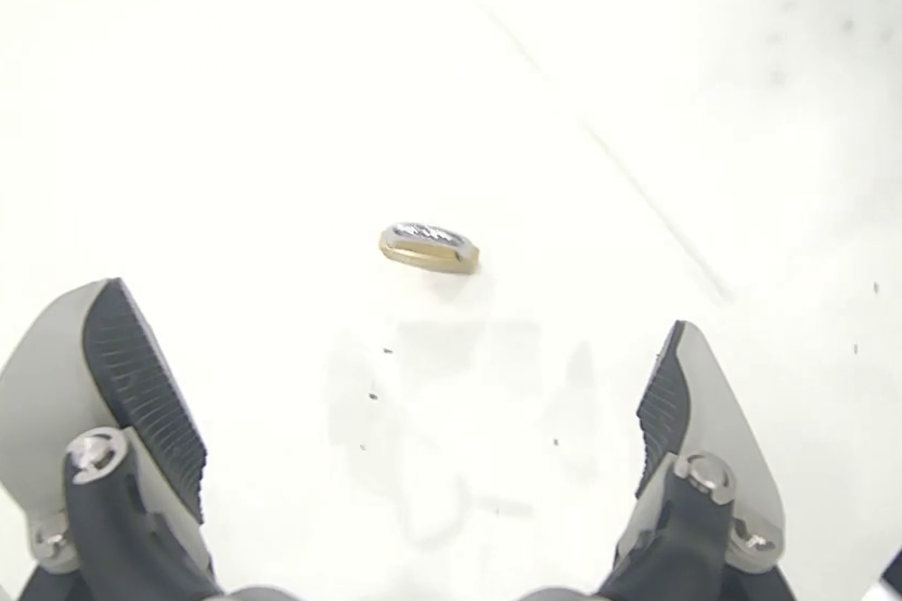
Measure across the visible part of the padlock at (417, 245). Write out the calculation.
True size ≈ 4.5 cm
Edge pixels: (379, 238), (478, 257)
Size in pixels = √((478 − 379)² + (257 − 238)²) = 101 px
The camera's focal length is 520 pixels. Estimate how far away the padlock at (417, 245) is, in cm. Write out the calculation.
Depth = focal length × true size / size in pixels = 520 × 4.5 / 101 = 23.2 cm
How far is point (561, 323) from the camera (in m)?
0.26
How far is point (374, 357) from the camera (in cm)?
26.0
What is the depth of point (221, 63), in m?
0.27
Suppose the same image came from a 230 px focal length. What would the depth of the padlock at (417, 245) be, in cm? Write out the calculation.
Depth = focal length × true size / size in pixels = 230 × 4.5 / 101 = 10.2 cm
